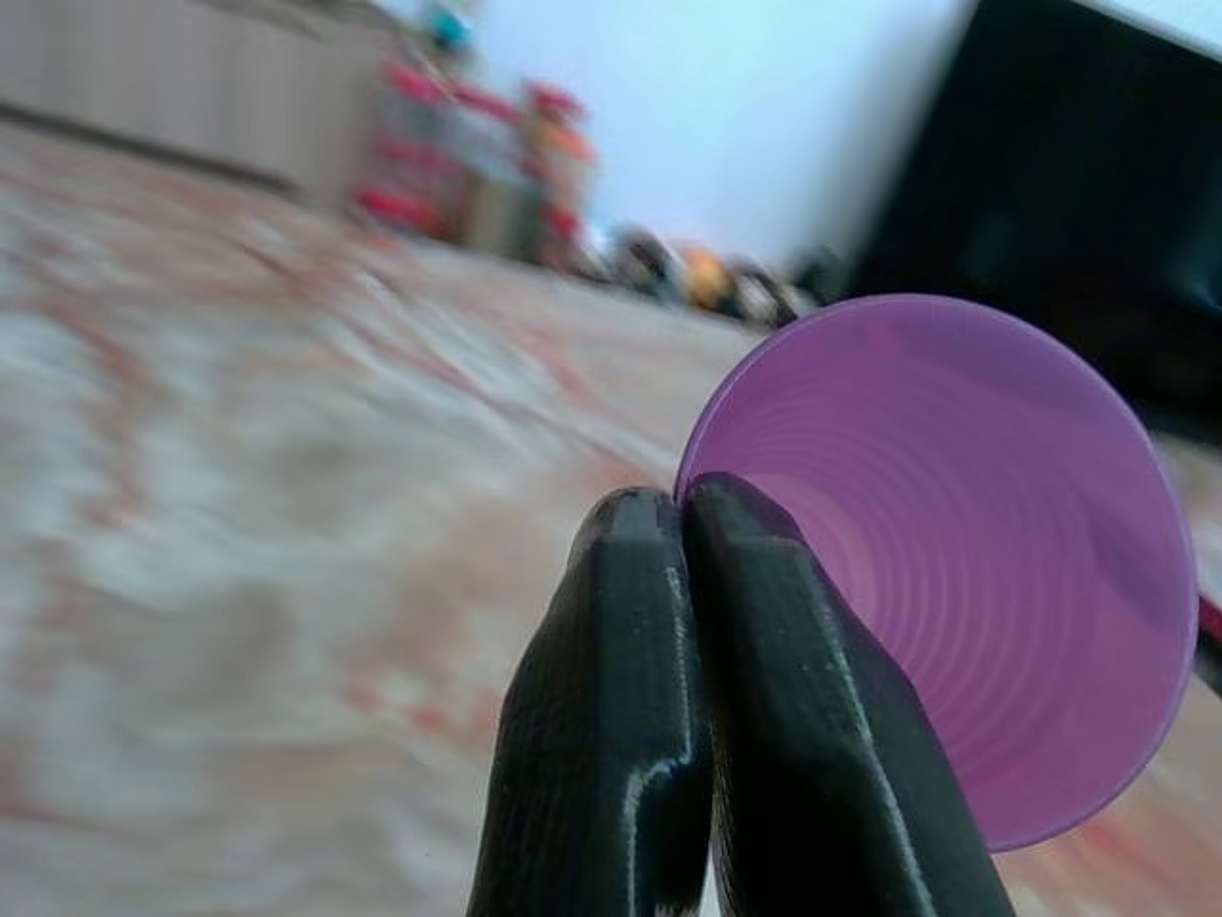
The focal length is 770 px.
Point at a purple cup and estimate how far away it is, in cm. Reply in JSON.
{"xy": [978, 491], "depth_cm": 13.1}
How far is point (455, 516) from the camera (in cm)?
35.9
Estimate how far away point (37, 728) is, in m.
0.213
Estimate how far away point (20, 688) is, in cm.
22.2
